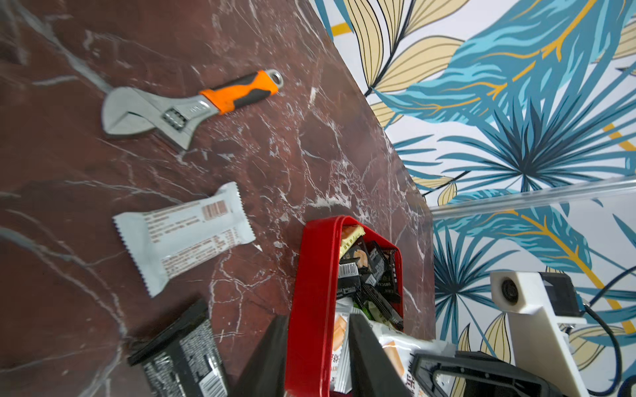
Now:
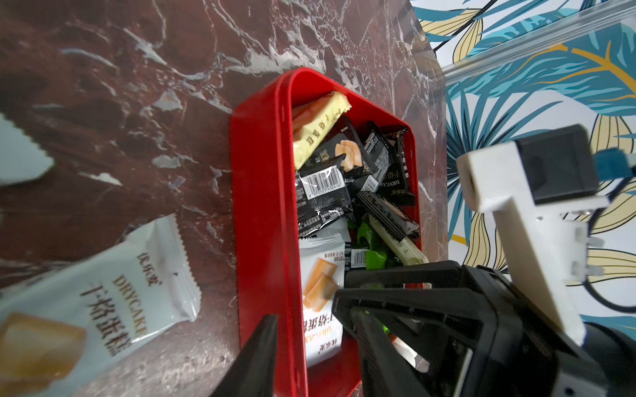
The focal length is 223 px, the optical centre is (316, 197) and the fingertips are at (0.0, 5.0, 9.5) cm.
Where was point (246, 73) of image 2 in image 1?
[314, 206]
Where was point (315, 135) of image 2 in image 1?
[347, 245]
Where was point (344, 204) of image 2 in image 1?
[357, 285]
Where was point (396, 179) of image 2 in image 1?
[388, 282]
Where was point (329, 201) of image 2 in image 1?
[348, 282]
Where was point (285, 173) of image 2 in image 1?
[334, 261]
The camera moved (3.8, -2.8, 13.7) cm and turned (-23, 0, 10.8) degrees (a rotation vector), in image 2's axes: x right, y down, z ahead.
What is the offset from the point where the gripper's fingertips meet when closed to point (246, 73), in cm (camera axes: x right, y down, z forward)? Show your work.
Same point in image 1: (314, 206)
Lens distortion: small
Corrected for the turn = (314, 206) rotated by (23, 0, -10.8) degrees = (307, 114)
Disparity in x = 307 - 246 = 61 px
Pixels from centre = 307 - 316 = -9 px
Depth = (focal length * move right - pixels from centre * move ahead) / disparity = (223 * 3.8 - (-9) * 13.7) / 61 = (847.4 - (-123.3)) / 61 = 970.7 / 61 = 15.9 cm
Right of the camera: about -5.0 cm
Down from the camera: about -8.3 cm
From the fingertips = (right, down, depth) - fingertips = (-5.0, -8.3, 15.9) - (0.0, 5.0, 9.5) = (-5.0, -13.3, 6.4) cm
Would the fingertips close on that exact spot? no
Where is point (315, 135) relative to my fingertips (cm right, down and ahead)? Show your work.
Same point in image 1: (347, 245)
Lens distortion: small
Corrected for the turn = (347, 245) rotated by (23, 0, -10.8) degrees = (347, 148)
Disparity in x = 347 - 315 = 32 px
Pixels from centre = 347 - 316 = 31 px
Depth = (focal length * move right - pixels from centre * move ahead) / disparity = (223 * 3.8 - 31 * 13.7) / 32 = (847.4 - 424.7) / 32 = 422.7 / 32 = 13.2 cm
Right of the camera: about -0.1 cm
Down from the camera: about -3.4 cm
From the fingertips = (right, down, depth) - fingertips = (-0.1, -3.4, 13.2) - (0.0, 5.0, 9.5) = (-0.1, -8.4, 3.7) cm
Would the fingertips close on that exact spot? no
